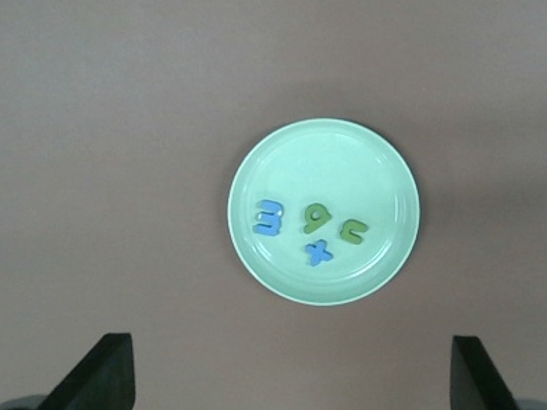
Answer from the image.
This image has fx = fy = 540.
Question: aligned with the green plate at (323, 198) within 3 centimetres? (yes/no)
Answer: Yes.

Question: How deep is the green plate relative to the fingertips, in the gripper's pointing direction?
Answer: Around 41.9 centimetres.

